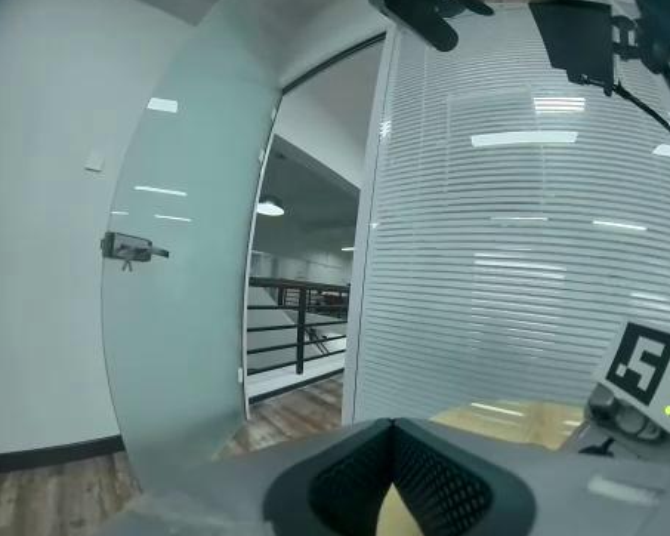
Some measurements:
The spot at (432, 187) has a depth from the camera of 65.5 centimeters.
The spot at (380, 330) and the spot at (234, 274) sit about 95.8 centimeters from each other.
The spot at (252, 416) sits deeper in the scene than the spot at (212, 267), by 30.3 centimeters.
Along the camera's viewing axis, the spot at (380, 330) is 69.4 centimeters out.
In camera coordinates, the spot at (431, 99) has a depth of 69.9 centimeters.
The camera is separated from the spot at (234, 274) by 128.9 centimeters.
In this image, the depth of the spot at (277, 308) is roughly 185.3 centimeters.
